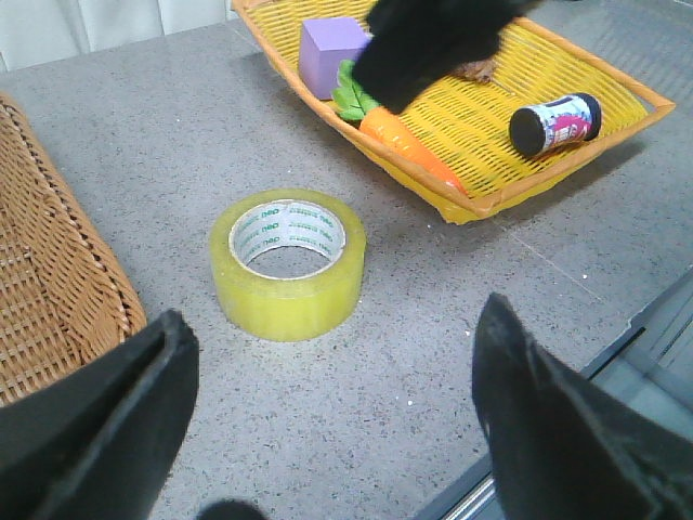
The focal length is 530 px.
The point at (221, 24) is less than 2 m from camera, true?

Yes.

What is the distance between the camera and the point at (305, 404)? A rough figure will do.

~34 cm.

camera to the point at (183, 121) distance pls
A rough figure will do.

~56 cm.

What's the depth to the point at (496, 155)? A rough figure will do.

~53 cm.

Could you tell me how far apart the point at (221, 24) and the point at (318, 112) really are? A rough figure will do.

~35 cm.

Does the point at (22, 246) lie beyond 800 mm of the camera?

No.

